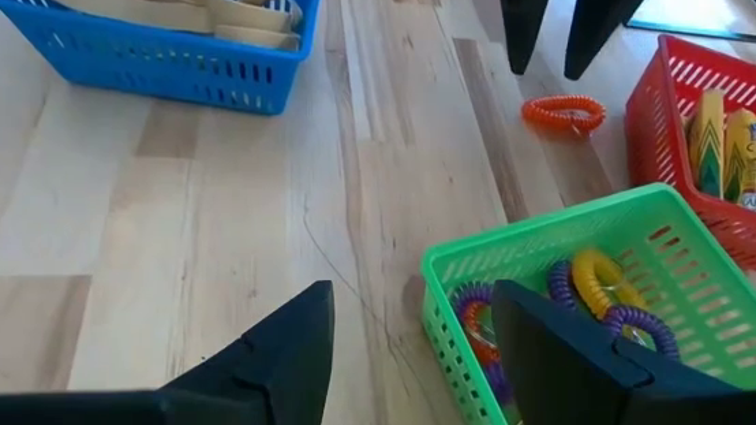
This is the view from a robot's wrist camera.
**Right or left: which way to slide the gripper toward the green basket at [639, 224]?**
Right, as far as I can tell.

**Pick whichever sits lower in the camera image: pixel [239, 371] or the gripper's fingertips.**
Pixel [239, 371] is lower in the camera image.

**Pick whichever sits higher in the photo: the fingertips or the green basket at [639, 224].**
In the photo, the green basket at [639, 224] appears higher than the fingertips.

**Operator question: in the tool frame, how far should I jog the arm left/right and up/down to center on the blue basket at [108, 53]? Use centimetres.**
The in-plane displacement from the gripper axis to the blue basket at [108, 53] amounts to 15.3 cm to the left and 5.7 cm up.

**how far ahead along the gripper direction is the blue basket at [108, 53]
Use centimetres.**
14.9 cm or so.

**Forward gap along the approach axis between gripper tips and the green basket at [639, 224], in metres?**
Close to 0.127 m.

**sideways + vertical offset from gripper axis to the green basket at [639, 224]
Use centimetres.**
The gripper should go 12.9 cm to the right and 3.0 cm down.

